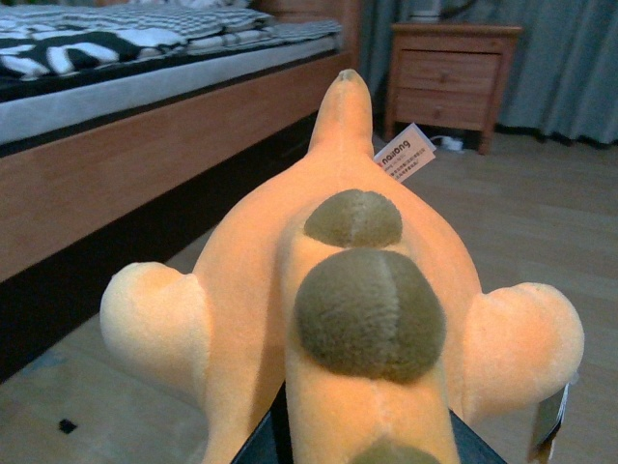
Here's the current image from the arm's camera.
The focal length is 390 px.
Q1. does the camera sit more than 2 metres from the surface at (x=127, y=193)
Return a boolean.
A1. False

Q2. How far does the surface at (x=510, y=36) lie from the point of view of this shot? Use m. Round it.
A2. 1.68

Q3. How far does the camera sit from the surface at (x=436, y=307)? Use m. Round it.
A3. 0.07

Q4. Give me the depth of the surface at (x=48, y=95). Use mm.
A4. 574

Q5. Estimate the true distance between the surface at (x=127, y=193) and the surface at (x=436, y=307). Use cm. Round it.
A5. 74

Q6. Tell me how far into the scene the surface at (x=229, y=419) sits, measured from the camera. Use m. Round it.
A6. 0.12

